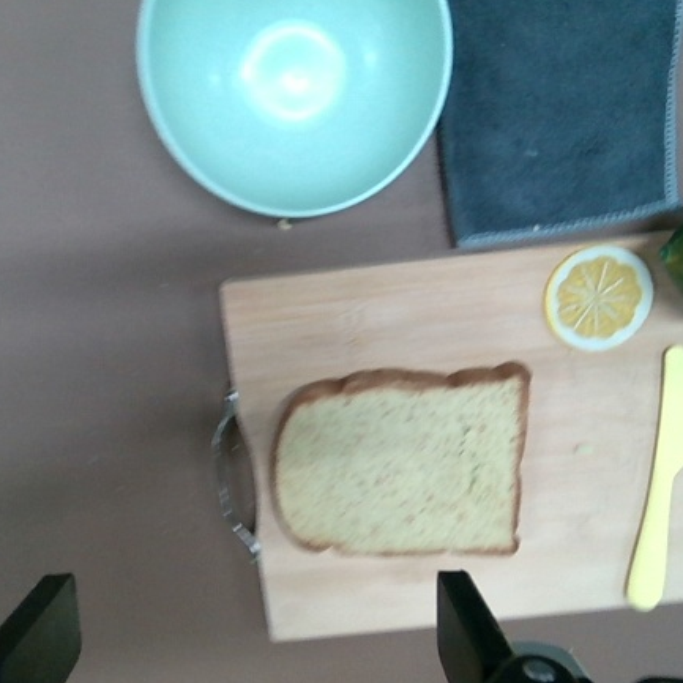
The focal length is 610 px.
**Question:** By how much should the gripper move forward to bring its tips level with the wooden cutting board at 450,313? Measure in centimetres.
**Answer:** I'd say 18.1 centimetres.

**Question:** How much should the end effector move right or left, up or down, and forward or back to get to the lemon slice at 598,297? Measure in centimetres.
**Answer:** It's 17.6 centimetres right, 7.3 centimetres up and 17.6 centimetres forward.

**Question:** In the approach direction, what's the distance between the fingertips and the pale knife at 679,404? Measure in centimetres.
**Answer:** Approx. 18.9 centimetres.

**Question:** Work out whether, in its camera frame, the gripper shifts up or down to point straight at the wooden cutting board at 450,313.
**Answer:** It has to go up to point at the wooden cutting board at 450,313.

